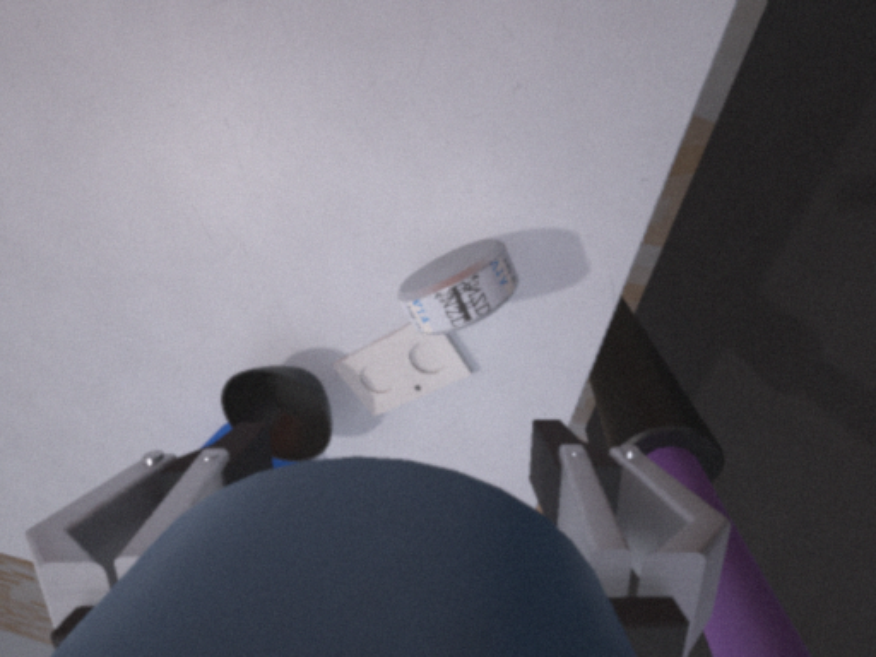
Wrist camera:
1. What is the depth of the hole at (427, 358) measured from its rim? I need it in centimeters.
0.5
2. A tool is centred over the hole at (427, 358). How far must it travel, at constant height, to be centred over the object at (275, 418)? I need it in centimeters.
15.6
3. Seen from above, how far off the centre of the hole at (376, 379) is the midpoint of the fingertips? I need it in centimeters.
14.6
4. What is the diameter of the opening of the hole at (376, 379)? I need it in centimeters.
3.5
